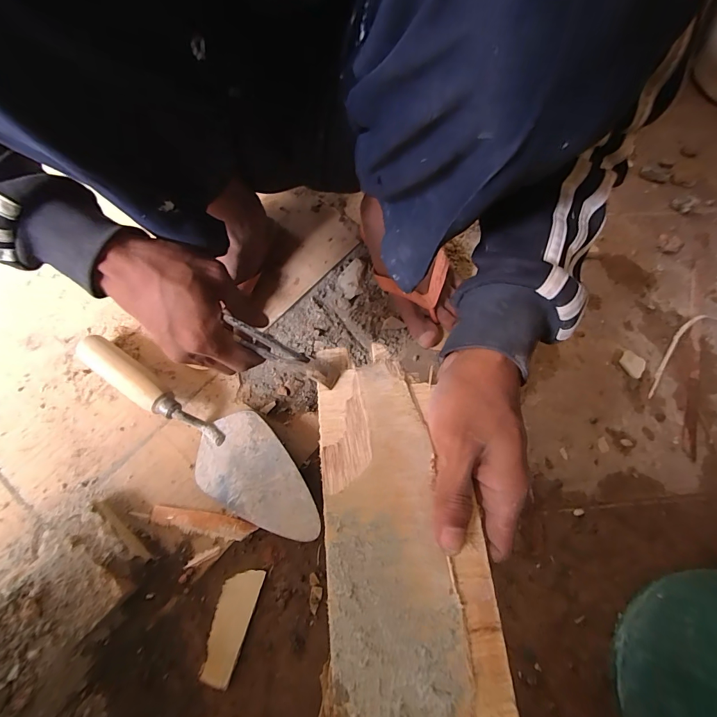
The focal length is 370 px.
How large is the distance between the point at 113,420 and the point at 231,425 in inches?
5.23

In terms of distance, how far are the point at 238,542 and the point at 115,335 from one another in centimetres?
28.3

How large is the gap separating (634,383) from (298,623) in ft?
1.522

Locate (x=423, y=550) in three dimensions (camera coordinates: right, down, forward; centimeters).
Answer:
(3.5, 10.5, 20.4)

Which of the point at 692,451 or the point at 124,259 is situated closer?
the point at 124,259

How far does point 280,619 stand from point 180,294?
31.1cm

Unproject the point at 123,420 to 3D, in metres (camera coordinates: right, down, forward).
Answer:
(-0.260, 0.068, 0.411)

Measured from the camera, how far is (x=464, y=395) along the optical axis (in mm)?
206

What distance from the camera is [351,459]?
228 millimetres

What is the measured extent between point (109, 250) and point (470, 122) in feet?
0.744

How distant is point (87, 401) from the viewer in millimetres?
419

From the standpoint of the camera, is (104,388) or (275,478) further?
(104,388)

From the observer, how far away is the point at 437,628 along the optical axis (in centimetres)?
19.1

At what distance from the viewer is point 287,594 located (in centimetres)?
35.9

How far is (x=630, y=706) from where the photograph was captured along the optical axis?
1.012ft

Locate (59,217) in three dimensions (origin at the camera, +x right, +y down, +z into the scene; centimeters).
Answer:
(-18.7, -8.8, 23.4)

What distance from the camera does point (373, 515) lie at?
0.214m

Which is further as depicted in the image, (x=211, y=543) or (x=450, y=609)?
(x=211, y=543)

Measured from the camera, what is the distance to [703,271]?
0.522m

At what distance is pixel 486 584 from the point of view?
0.651 ft

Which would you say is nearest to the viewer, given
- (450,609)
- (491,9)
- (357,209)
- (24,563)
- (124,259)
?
(491,9)

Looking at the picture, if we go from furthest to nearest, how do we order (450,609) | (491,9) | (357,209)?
1. (357,209)
2. (450,609)
3. (491,9)

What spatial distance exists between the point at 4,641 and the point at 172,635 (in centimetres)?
12.3
